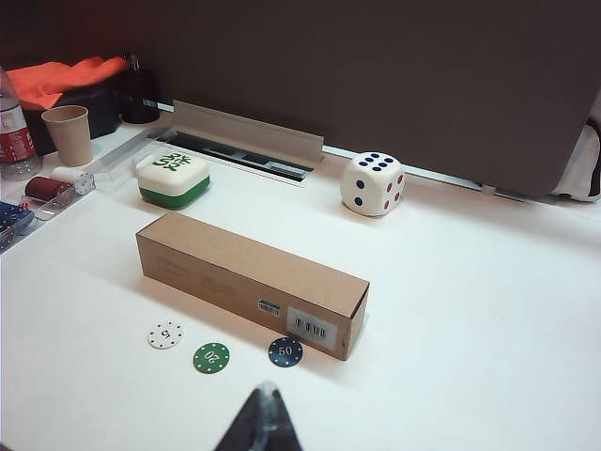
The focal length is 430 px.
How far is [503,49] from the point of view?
25.19 inches

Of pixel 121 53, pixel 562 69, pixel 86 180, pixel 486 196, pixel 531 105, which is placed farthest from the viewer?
pixel 121 53

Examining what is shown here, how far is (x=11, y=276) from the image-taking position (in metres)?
0.556

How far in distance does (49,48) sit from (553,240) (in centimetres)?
117.8

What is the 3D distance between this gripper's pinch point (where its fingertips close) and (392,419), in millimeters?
374

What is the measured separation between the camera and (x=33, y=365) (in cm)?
45.2

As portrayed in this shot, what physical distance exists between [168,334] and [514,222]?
1.860 ft

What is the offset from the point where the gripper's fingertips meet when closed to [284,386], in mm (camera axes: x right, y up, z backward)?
(-14, -132, -351)

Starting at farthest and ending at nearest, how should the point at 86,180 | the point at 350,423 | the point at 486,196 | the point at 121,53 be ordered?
the point at 121,53, the point at 486,196, the point at 86,180, the point at 350,423

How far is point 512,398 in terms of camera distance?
0.448 metres

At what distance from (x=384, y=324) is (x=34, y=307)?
0.423 meters

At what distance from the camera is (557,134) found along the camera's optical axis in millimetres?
675

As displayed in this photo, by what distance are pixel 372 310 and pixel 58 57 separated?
1.005m

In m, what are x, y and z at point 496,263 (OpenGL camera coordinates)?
(0.278, -0.057, -0.627)

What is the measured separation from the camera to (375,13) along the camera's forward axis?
0.688 meters

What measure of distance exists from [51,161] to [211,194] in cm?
32.8

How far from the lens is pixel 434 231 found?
0.684 m

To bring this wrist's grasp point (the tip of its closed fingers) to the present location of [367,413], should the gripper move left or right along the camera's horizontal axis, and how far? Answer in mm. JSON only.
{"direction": "right", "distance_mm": 70}

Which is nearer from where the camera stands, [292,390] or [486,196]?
[292,390]

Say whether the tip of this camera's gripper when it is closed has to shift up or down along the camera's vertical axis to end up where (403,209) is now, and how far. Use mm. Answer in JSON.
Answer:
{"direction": "up", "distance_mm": 63}

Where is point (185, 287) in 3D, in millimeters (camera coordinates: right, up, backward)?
(-153, -81, -543)

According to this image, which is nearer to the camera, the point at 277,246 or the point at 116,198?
the point at 277,246

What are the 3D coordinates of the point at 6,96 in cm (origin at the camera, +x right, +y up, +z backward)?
(-46.5, 19.8, -66.2)

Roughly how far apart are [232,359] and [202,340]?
0.045m

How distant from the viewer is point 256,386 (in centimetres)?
44.5

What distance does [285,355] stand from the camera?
0.475 metres

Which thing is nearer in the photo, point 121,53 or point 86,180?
point 86,180
